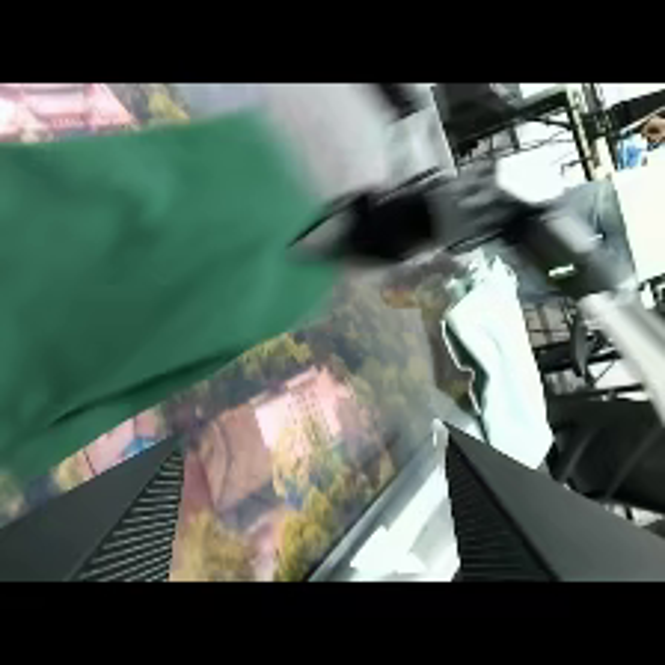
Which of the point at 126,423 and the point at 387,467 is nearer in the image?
the point at 126,423

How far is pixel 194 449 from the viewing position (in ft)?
1.78

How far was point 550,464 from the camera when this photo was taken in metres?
2.17

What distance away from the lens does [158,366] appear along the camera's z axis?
523 mm

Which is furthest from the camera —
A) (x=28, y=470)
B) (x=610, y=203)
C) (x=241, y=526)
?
(x=610, y=203)

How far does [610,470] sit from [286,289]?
1.79 m

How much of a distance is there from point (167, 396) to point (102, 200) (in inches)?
5.85

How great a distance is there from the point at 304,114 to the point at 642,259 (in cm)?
180.2

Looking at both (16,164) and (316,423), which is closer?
(16,164)

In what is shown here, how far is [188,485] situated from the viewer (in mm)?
531

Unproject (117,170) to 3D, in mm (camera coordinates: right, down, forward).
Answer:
(-141, -127, 521)

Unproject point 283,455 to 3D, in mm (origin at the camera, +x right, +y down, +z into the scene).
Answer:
(-24, 101, 640)

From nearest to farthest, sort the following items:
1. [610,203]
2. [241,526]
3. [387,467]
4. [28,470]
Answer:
[28,470], [241,526], [387,467], [610,203]

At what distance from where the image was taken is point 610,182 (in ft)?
7.16

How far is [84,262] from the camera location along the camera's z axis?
19.04 inches

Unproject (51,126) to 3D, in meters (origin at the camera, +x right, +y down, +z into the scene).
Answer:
(-0.178, -0.150, 0.491)

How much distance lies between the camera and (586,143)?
2329mm

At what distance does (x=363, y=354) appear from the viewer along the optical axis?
2.621ft

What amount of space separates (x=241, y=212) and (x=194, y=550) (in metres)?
0.30

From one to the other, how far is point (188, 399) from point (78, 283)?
0.414 feet

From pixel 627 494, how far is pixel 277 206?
1.86 metres

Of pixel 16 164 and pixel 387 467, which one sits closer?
pixel 16 164

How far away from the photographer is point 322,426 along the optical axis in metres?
0.70
